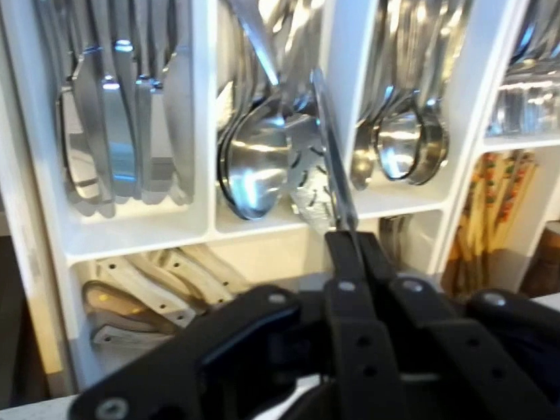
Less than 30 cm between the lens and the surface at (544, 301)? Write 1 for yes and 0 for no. 0
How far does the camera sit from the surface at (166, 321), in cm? Its depth is about 46.1 cm.
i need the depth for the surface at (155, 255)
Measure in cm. Estimated at 42.7 cm.
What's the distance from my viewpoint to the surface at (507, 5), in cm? Roughly 39.0 cm.
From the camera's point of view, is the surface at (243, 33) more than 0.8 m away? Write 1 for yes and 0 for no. 0
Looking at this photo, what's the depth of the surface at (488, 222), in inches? Depth: 21.9 in.
